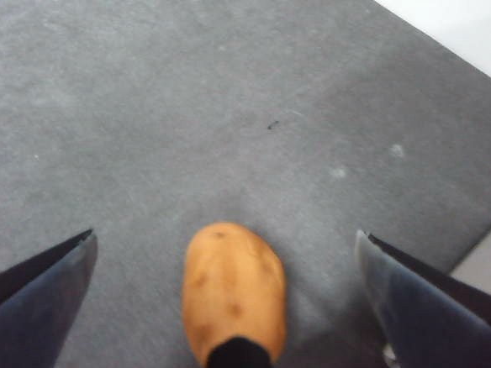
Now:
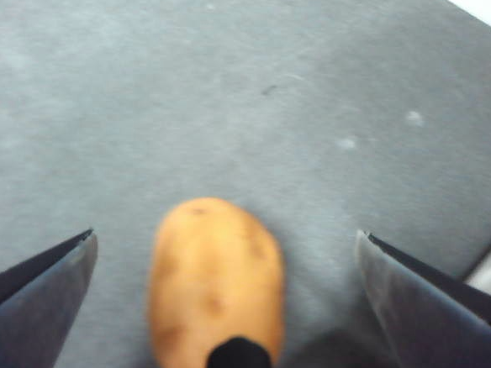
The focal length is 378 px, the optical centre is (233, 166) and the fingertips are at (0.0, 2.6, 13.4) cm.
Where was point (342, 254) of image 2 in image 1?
[334, 268]
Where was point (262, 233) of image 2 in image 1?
[269, 251]
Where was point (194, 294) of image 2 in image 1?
[218, 299]
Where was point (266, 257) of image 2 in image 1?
[272, 271]
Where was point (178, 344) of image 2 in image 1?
[208, 337]
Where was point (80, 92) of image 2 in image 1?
[115, 128]
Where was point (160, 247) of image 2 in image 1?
[189, 262]
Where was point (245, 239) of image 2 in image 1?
[256, 257]
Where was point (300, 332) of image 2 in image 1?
[298, 331]
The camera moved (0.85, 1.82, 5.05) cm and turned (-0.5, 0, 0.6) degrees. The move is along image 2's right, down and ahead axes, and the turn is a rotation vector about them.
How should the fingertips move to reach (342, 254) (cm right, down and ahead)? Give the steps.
Same point in image 1: (334, 268)
Lens distortion: small
Without the rotation = (334, 268) rotated by (0.5, 0, -0.6) degrees = (335, 263)
Parallax in y = 263 - 254 = 9 px, too small to triangulate
Estimated depth: about 22.0 cm
Right of the camera = (x - centre x) * depth / focal length = (342 - 233) * 22.0 / 378 = 6.3 cm
Down from the camera = (y - centre y) * depth / focal length = (254 - 166) * 22.0 / 378 = 5.1 cm
From the fingertips = (right, down, depth) - fingertips = (6.3, 5.1, 22.0) - (0.0, 2.6, 13.4) = (6.3, 2.5, 8.6) cm
Between the fingers? no
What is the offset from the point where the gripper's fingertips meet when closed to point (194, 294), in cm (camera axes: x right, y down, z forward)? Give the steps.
Same point in image 1: (218, 299)
Lens distortion: small
Without the rotation = (218, 299) rotated by (0.5, 0, -0.6) degrees = (219, 295)
Parallax in x = 219 - 194 = 25 px
Pixels from centre = 219 - 233 = -14 px
Depth = (focal length * move right - pixels from centre * move ahead) / parallax = (378 * 0.85 - (-14) * 5.05) / 25 = (321.3 - (-70.7)) / 25 = 392 / 25 = 15.7 cm
Right of the camera = (x - centre x) * depth / focal length = (194 - 233) * 15.7 / 378 = -1.6 cm
Down from the camera = (y - centre y) * depth / focal length = (294 - 166) * 15.7 / 378 = 5.3 cm
From the fingertips = (right, down, depth) - fingertips = (-1.6, 5.3, 15.7) - (0.0, 2.6, 13.4) = (-1.6, 2.7, 2.3) cm
Between the fingers? no
